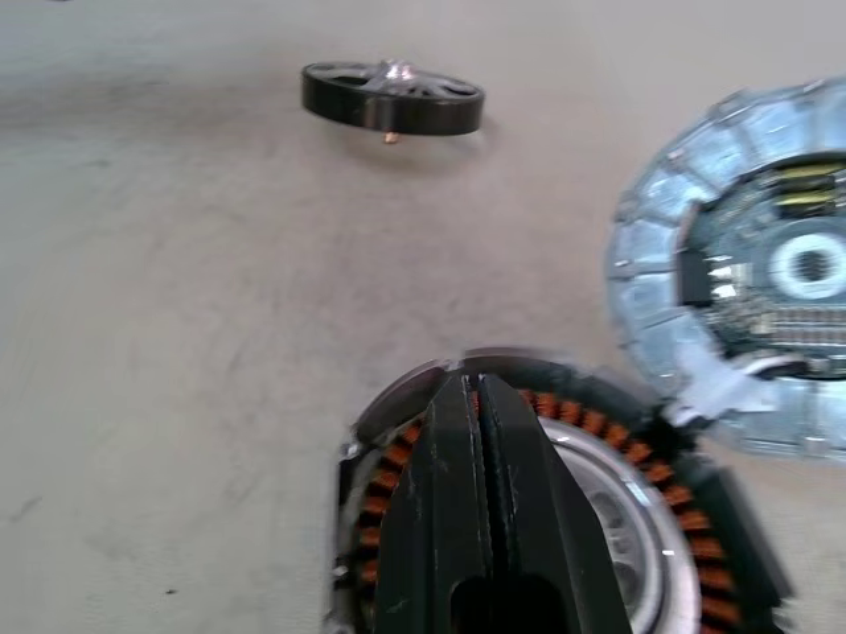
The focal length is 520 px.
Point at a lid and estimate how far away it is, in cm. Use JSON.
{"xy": [727, 264], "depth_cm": 10.7}
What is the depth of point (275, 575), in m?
0.12
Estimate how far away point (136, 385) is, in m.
0.15
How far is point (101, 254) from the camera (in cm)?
18.7
